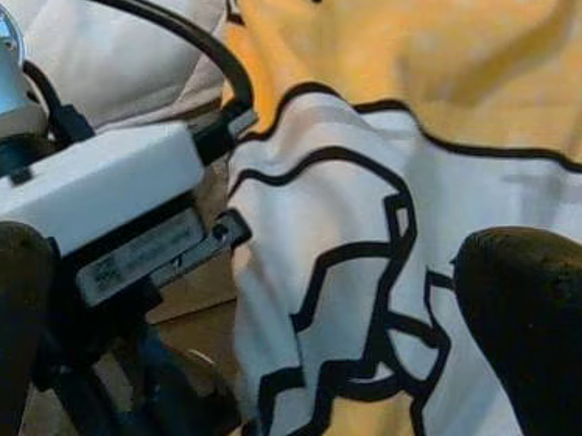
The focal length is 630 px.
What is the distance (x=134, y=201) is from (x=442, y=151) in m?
0.163

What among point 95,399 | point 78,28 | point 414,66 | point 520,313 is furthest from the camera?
point 78,28

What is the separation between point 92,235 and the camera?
15.8cm

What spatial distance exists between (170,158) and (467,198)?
0.513 ft

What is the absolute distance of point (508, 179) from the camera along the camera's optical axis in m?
0.287

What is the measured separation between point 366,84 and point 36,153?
0.496 ft

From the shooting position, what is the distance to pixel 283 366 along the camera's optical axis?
0.225 m

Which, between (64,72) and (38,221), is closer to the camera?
(38,221)

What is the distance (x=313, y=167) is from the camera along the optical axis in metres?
0.255

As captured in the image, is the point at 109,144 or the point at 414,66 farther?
the point at 414,66

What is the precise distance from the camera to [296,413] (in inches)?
8.55

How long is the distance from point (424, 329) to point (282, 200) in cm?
7.1

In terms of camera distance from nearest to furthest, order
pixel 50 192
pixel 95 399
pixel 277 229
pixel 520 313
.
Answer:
1. pixel 520 313
2. pixel 50 192
3. pixel 95 399
4. pixel 277 229

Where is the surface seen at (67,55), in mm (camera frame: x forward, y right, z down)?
(368, -136, -99)

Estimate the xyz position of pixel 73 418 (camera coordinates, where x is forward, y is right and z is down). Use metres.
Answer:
(0.190, -0.067, 0.062)

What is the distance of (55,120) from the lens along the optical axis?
0.709 ft

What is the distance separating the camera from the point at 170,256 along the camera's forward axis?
180 mm

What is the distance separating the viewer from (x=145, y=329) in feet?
0.642

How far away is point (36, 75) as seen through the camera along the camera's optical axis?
0.227 metres

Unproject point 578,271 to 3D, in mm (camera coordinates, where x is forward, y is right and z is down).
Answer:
(81, 34, 6)

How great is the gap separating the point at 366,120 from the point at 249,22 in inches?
3.35

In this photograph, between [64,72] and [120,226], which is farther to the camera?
[64,72]

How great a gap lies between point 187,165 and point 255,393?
0.092m
